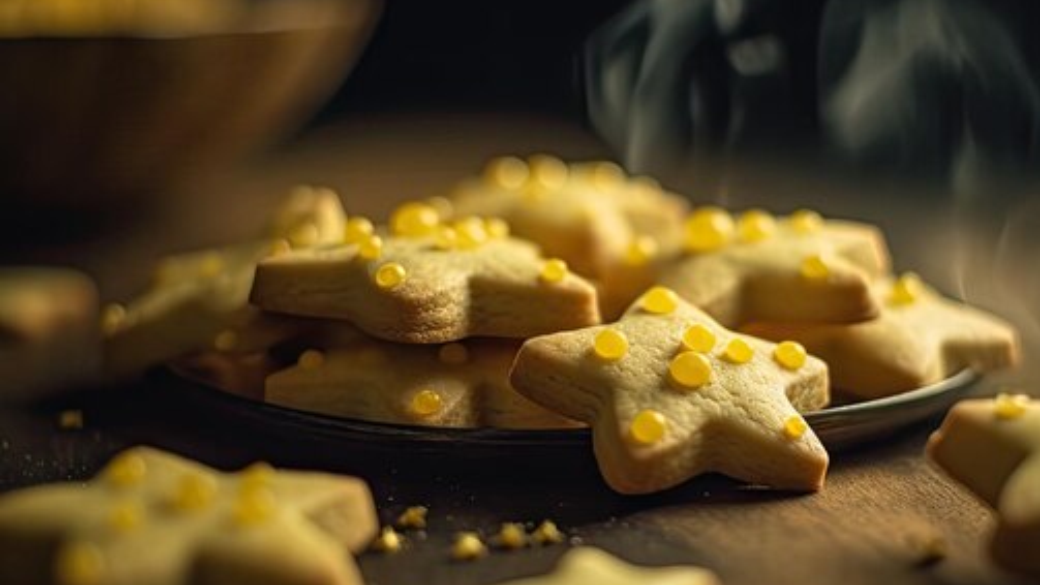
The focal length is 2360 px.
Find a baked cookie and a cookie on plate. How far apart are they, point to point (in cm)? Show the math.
Baked cookie: pixel (429, 284), depth ≈ 43.0 cm
Cookie on plate: pixel (683, 395), depth ≈ 41.3 cm
Offset across the image ≈ 5.0 cm
Depth offset = 43.0 - 41.3 = 1.7 cm
Distance = sqrt(offset across the image^2 + depth offset^2) = sqrt(5.0^2 + 1.7^2) = 5.3 cm
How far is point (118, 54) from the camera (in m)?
0.563
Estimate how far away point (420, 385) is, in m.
0.428
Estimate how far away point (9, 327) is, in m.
0.508
